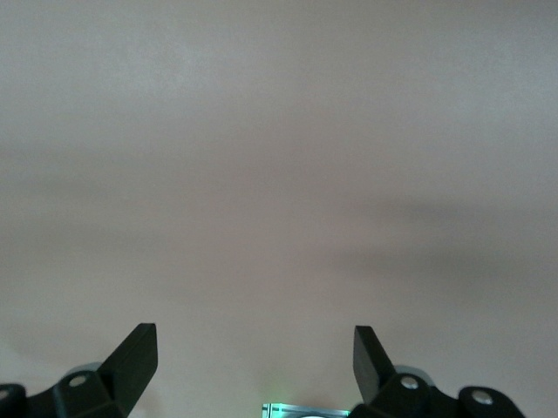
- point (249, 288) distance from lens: 60 centimetres.
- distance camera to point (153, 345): 15 centimetres.
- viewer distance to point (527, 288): 57 centimetres.
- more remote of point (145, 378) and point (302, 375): Point (302, 375).
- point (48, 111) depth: 53 centimetres.
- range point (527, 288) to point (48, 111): 84 centimetres.
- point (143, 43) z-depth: 50 centimetres.
